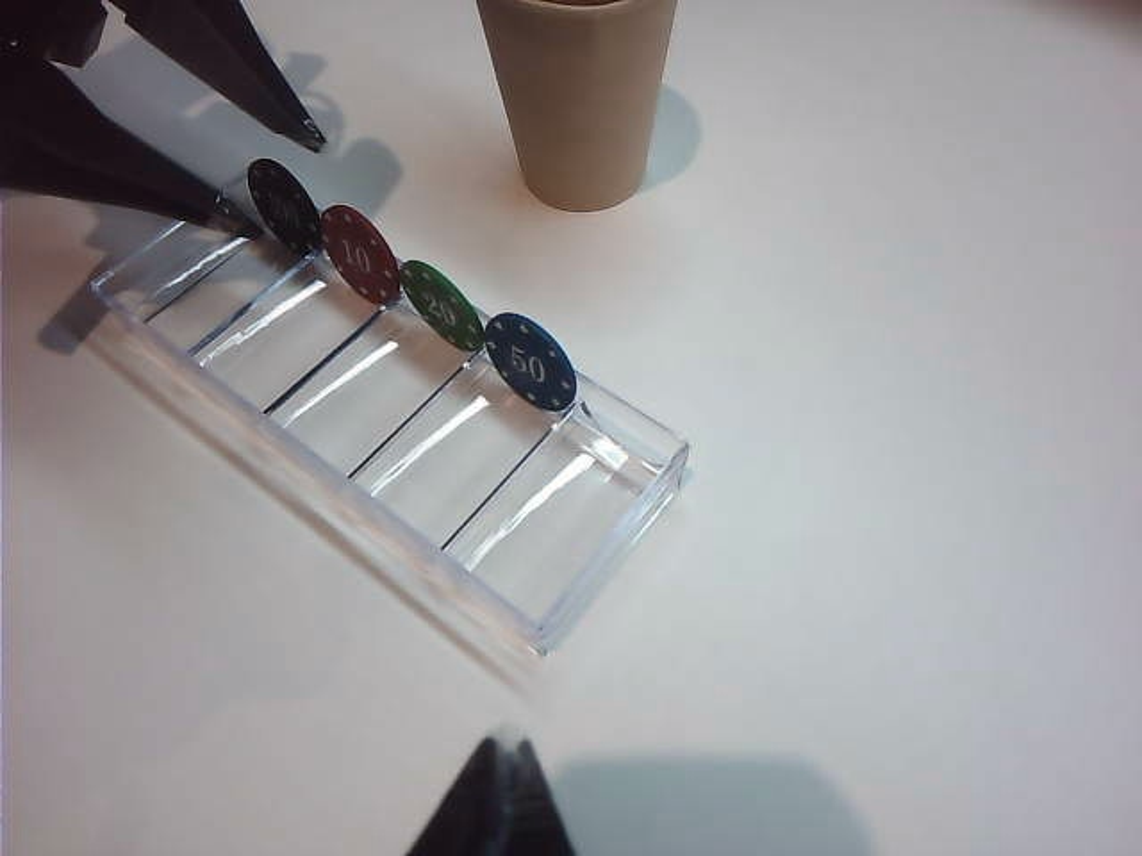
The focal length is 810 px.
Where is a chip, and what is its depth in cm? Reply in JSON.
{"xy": [525, 352], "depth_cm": 26.5}
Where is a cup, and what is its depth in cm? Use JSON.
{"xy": [577, 63], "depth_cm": 26.6}
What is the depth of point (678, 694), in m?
0.233
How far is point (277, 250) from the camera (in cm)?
32.5
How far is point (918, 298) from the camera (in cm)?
30.2
